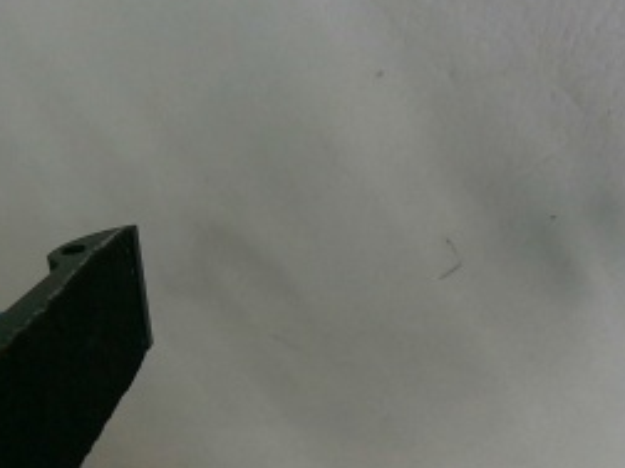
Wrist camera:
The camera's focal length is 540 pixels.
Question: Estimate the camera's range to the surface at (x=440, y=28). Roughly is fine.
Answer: approx. 9 centimeters

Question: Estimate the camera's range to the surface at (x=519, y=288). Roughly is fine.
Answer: approx. 10 centimeters

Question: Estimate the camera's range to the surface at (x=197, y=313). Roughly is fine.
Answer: approx. 11 centimeters

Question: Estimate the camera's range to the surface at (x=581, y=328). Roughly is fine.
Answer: approx. 11 centimeters

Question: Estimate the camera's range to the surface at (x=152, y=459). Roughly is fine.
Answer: approx. 12 centimeters

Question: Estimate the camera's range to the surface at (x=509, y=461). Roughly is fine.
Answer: approx. 12 centimeters

